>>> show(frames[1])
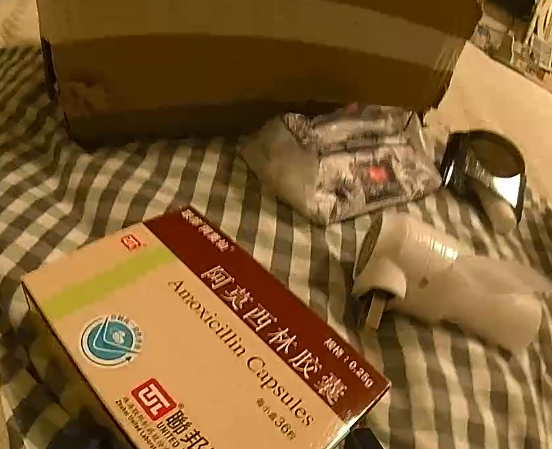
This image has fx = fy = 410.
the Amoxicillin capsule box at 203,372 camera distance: 9.8 cm
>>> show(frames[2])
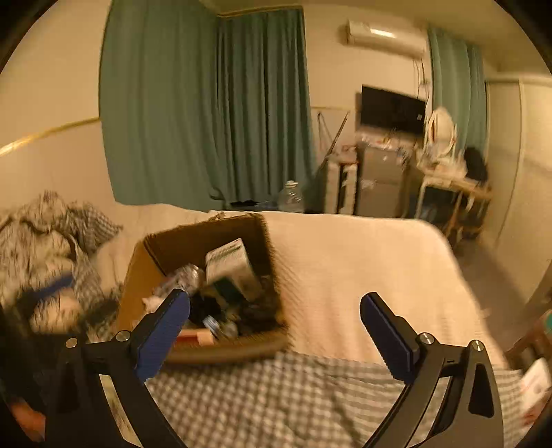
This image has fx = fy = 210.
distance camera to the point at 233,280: 34.1 cm
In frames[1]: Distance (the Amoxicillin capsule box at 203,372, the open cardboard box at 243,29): 19.0 cm
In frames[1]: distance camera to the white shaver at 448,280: 16.1 cm
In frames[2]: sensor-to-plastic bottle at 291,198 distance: 174.3 cm
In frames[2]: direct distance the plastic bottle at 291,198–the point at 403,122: 141.9 cm
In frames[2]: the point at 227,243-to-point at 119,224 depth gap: 21.8 cm
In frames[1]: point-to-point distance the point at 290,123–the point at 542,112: 48.5 cm
